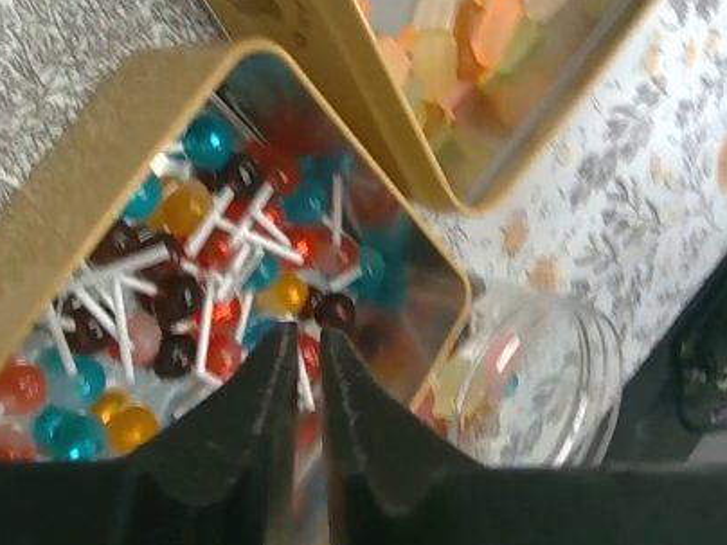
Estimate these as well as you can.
Input: Give me the depth of the spot at (x=186, y=24). Report lengths in centimetres. Format: JSON
Output: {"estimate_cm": 18.9}
Input: Give me the depth of the spot at (x=26, y=105). Report lengths in centimetres. Format: JSON
Output: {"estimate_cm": 16.4}
Input: Give me the depth of the spot at (x=161, y=355). Report lengths in centimetres. Format: JSON
Output: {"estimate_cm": 19.4}
Input: Give me the depth of the spot at (x=9, y=24). Report lengths in centimetres. Format: JSON
Output: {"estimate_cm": 15.8}
Input: Give me the depth of the spot at (x=279, y=148). Report lengths in centimetres. Format: JSON
Output: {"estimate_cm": 20.7}
Input: Give me the depth of the spot at (x=592, y=375). Report lengths in centimetres. Format: JSON
Output: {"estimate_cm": 40.2}
Input: Where along the depth axis is the spot at (x=168, y=340), counting from the camera in centimetres? Format: JSON
Output: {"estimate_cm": 19.4}
Input: Now find how far the spot at (x=168, y=340) is from the spot at (x=186, y=24). Report lengths in centimetres. Format: JSON
Output: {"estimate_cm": 8.8}
